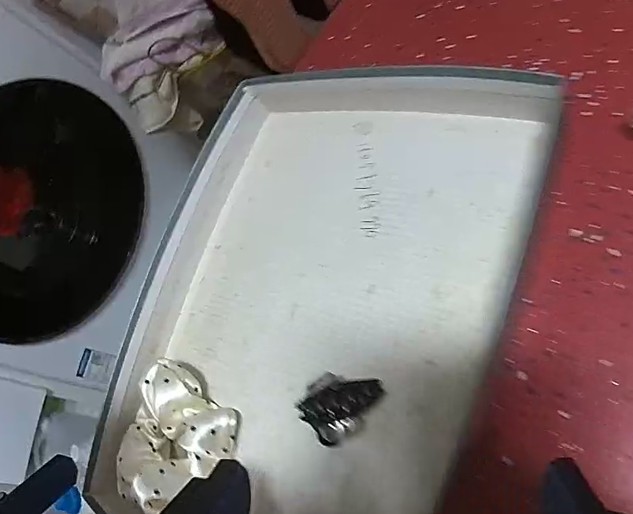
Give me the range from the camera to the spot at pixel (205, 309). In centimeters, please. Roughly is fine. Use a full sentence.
The distance from the camera to the spot at pixel (205, 309) comes out to 29cm.

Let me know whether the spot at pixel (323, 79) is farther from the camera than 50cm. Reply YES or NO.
NO

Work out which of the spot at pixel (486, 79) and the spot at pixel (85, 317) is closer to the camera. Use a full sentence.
When the spot at pixel (486, 79) and the spot at pixel (85, 317) are compared by distance to the camera, the closer is the spot at pixel (486, 79).

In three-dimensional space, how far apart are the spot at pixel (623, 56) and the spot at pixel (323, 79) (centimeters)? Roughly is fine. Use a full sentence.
The estimated distance from the spot at pixel (323, 79) to the spot at pixel (623, 56) is 17cm.

